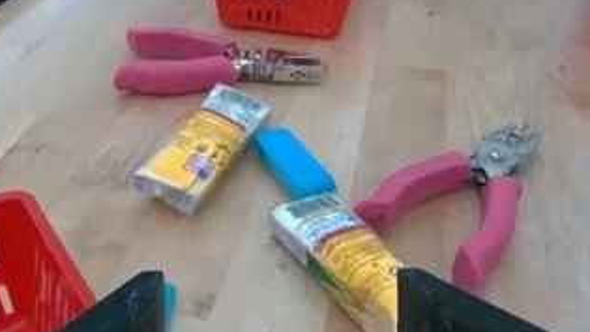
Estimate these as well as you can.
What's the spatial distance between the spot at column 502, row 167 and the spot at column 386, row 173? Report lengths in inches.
Around 2.3 inches.
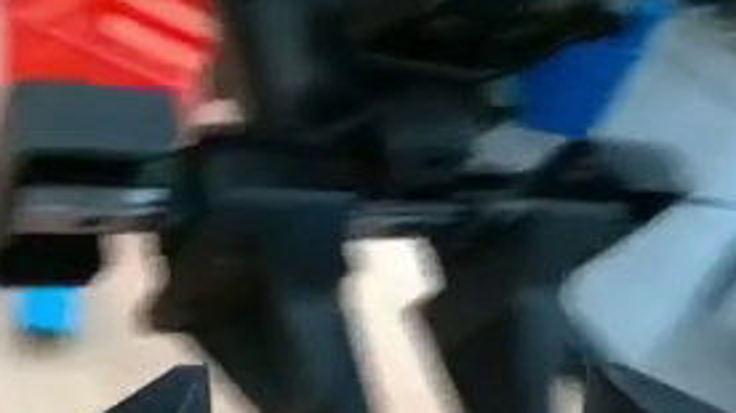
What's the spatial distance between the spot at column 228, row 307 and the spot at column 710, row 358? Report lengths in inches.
Around 91.9 inches.
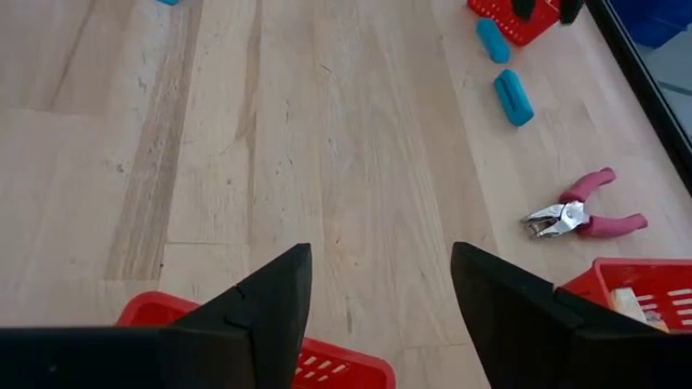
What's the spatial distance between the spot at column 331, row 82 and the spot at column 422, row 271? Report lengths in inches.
Around 6.6 inches.
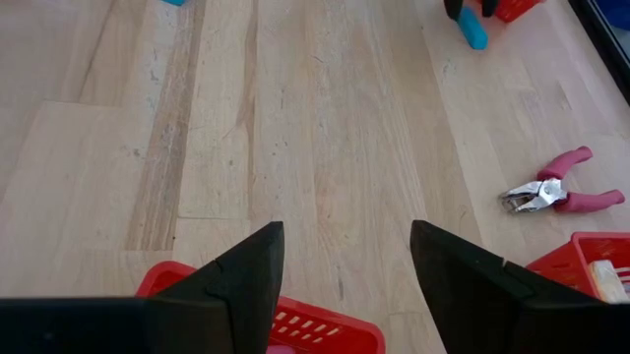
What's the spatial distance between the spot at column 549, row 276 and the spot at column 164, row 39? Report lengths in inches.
Around 13.7 inches.
